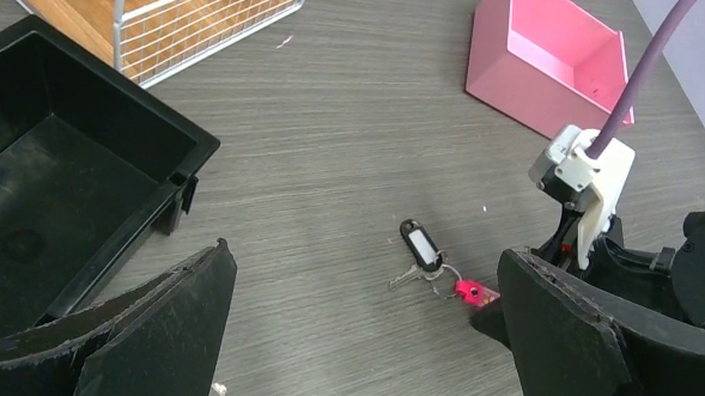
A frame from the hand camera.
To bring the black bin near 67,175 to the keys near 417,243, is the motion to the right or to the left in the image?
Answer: right
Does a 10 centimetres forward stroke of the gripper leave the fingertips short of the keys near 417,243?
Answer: Yes
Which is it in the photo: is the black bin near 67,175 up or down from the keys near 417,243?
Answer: up
